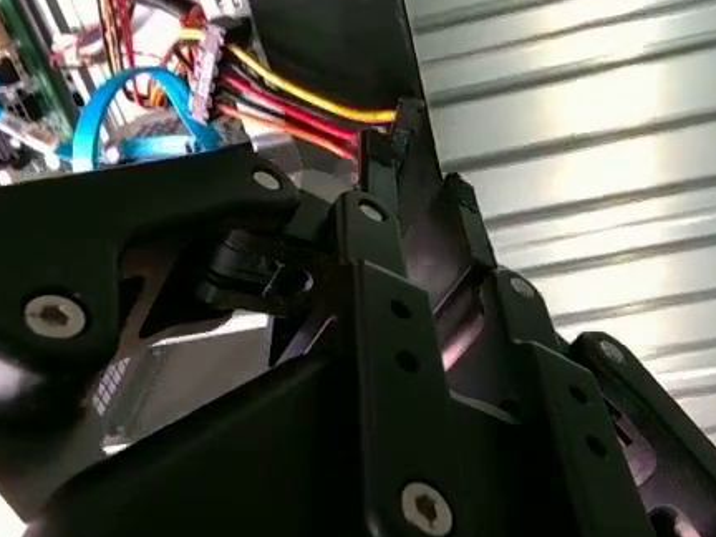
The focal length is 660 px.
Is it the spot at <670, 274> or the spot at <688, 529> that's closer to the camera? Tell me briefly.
The spot at <688, 529>, it seems.
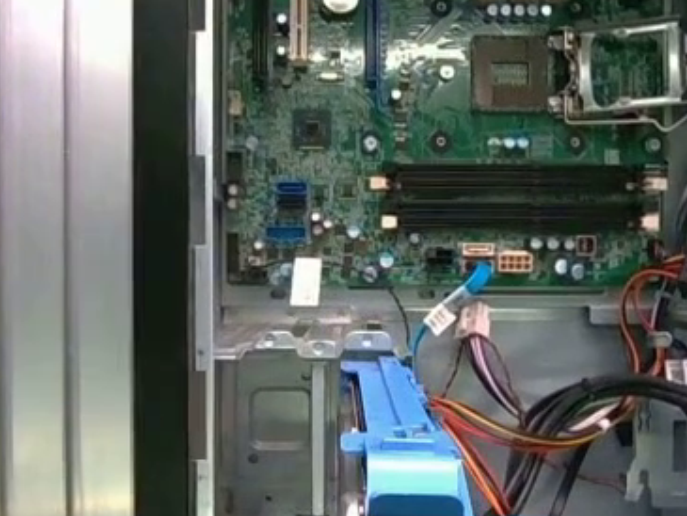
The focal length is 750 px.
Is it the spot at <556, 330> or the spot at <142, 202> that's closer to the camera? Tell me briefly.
The spot at <142, 202>, it seems.
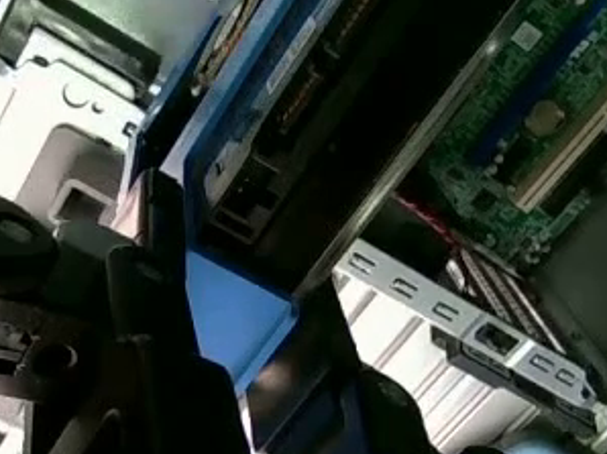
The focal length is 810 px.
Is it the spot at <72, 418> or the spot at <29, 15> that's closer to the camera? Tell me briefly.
The spot at <72, 418>, it seems.
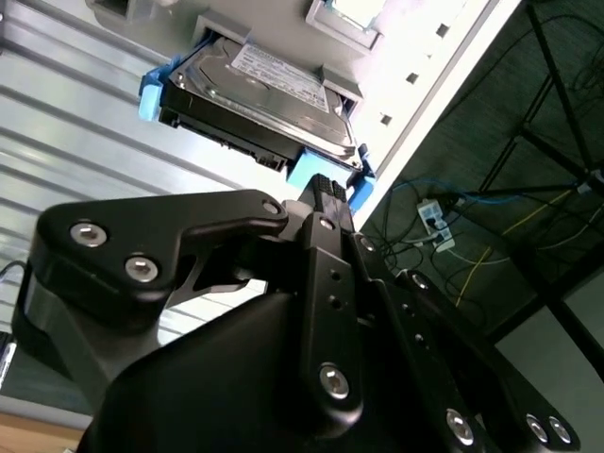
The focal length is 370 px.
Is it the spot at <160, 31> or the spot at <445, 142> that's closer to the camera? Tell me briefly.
The spot at <160, 31>, it seems.
